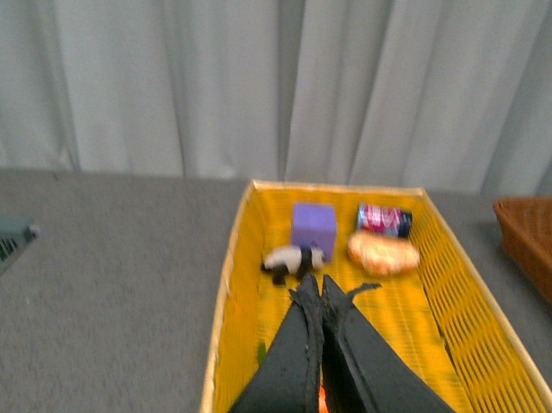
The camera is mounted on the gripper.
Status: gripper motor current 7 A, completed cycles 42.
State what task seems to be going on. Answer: The gripper seems to be reaching into a bin to pick up an item.
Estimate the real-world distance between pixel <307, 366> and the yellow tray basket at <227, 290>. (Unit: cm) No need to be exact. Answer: 32
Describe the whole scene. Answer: A yellow bin holding several small items, including a purple block and an orange-tan lumpy object, sits on a grey surface in front of pale curtains. Dark gripper fingers reach over the bin from the bottom of the view. Part of a brown container shows at the right edge, and a grey-green object shows at the left.
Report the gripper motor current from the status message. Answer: 7 A
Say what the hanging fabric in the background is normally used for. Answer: Screening off or covering an area
